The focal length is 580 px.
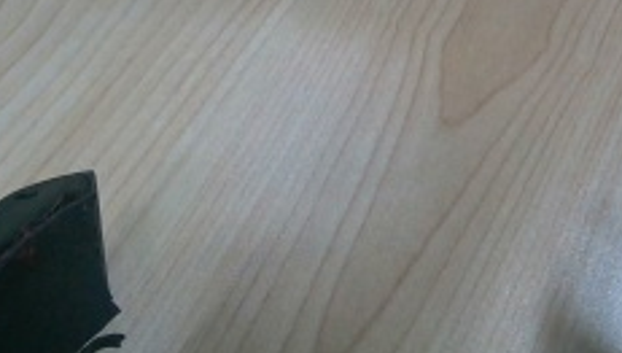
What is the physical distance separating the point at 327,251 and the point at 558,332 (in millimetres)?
45

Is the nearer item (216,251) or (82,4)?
(216,251)

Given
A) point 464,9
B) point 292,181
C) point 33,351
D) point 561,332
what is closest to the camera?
point 33,351

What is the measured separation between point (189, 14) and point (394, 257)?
0.283 ft

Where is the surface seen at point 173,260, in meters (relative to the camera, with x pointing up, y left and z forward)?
(-0.017, 0.028, 0.120)

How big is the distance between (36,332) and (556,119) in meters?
0.108

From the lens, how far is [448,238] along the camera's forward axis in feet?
0.380

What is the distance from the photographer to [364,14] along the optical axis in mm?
149

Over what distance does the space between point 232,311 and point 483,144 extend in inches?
2.49

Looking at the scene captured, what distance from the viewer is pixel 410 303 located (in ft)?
0.361

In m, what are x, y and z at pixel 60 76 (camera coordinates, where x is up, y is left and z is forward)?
(0.025, 0.064, 0.149)

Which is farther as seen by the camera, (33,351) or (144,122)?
(144,122)

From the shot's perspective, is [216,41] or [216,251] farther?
[216,41]

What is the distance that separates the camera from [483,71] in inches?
5.34

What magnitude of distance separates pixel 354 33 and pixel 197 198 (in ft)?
0.186

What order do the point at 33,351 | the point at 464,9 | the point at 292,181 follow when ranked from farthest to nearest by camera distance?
the point at 464,9 → the point at 292,181 → the point at 33,351

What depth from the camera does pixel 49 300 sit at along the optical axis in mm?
76

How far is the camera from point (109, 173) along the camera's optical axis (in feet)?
0.433

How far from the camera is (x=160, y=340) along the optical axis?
11.1cm

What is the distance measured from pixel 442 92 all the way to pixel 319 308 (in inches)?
2.27

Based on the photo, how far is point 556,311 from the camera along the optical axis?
0.106 metres

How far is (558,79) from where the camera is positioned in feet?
0.434

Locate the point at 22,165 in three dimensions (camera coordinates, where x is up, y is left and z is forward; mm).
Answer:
(3, 67, 136)
